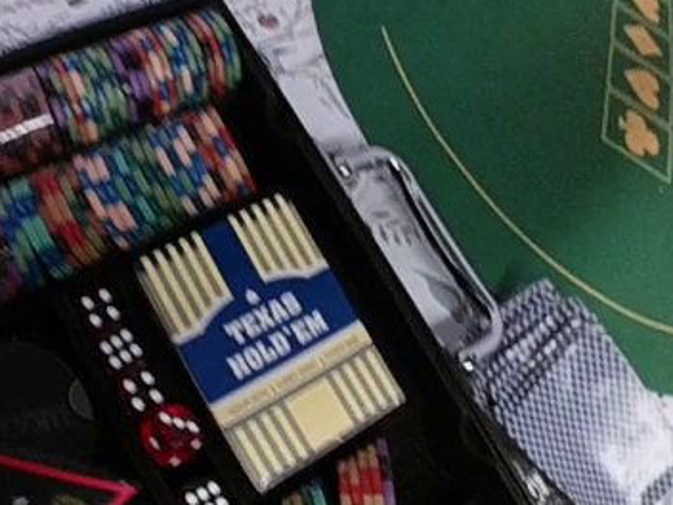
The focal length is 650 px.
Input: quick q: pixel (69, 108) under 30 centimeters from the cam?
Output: Yes.
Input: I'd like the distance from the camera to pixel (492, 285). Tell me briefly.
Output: Pixel (492, 285) appears at a camera distance of 0.297 meters.
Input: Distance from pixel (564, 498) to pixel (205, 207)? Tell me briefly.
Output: A string stretched from pixel (205, 207) to pixel (564, 498) would measure 0.184 meters.
